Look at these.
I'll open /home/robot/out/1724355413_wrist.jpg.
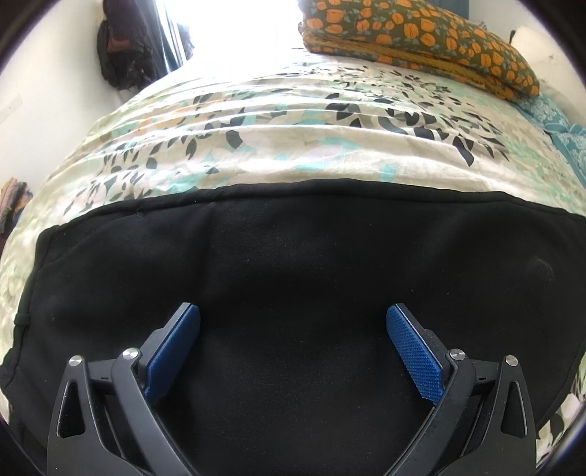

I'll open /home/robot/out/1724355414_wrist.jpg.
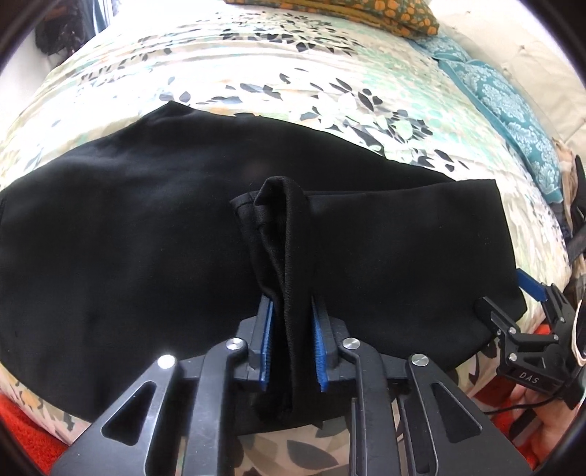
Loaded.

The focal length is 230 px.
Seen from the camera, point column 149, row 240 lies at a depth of 0.121 metres.
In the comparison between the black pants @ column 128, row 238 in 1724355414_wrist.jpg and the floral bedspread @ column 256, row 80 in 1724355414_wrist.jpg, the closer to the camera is the black pants.
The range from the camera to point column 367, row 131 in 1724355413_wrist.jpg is 0.194 metres.
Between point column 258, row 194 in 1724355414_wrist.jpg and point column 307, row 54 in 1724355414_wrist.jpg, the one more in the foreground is point column 258, row 194 in 1724355414_wrist.jpg.
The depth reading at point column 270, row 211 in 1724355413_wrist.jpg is 0.132 metres.
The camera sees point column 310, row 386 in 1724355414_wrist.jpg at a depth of 0.097 metres.
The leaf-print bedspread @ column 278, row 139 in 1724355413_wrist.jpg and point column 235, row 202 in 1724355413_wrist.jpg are 0.088 metres apart.
